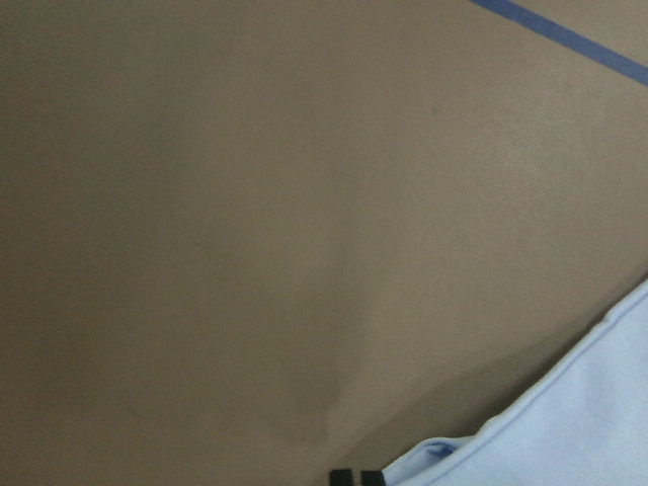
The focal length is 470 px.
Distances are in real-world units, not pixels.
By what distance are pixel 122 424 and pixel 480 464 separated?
136 mm

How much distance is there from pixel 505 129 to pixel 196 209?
144mm

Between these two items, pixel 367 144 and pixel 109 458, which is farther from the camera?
pixel 367 144

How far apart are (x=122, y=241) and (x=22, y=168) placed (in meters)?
0.050

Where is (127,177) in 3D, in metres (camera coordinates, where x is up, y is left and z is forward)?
(0.028, 0.081, 0.194)

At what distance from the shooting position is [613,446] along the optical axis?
0.635 feet

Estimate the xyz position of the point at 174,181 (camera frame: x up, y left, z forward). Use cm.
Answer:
(2.7, 6.3, 19.7)

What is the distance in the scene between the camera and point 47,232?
0.614ft

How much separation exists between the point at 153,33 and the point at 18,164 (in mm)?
79

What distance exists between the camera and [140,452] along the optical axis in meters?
0.178

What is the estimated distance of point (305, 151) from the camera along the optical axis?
0.674 ft

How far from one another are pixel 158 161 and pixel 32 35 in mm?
78

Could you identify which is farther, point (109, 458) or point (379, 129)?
point (379, 129)

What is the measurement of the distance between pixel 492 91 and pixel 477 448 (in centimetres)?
15.6

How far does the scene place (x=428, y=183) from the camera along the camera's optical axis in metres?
0.210

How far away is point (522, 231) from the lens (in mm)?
212

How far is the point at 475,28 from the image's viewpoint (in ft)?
0.739

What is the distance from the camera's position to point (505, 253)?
0.209 metres

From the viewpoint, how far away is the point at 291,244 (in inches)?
7.80

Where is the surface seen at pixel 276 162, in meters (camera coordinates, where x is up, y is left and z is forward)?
(0.036, 0.021, 0.203)

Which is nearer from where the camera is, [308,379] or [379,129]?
[308,379]
